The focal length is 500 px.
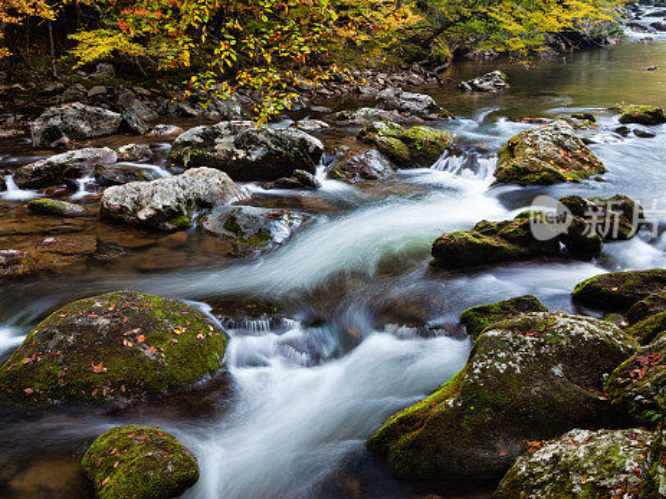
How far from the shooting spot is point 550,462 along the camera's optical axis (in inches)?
128

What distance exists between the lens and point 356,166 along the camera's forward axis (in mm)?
11310

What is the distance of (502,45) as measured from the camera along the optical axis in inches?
941

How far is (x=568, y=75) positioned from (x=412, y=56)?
23.5 feet

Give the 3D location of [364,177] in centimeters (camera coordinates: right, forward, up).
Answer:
(64, 1114, 160)

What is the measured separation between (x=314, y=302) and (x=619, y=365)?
3.33 m

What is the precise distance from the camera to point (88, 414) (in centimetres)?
417

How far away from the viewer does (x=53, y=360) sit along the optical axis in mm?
4446

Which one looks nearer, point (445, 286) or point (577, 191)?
point (445, 286)

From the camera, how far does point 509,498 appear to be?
328 cm

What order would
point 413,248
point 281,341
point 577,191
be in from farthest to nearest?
point 577,191
point 413,248
point 281,341

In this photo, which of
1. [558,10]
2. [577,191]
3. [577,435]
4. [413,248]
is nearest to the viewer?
[577,435]

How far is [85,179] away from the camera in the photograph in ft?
32.5

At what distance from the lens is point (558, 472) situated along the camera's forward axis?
314cm

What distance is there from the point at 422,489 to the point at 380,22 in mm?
17787

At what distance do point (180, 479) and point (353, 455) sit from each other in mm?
1369

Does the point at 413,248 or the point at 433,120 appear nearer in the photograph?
the point at 413,248

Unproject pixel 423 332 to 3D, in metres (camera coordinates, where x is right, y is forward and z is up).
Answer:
(0.97, 5.85, -0.92)

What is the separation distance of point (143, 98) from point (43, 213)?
8.52 m

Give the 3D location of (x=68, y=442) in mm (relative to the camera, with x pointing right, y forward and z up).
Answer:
(-2119, 3875, -1533)

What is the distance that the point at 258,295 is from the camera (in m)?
6.43

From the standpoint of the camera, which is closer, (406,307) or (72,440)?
(72,440)

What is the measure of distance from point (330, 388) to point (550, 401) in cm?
204
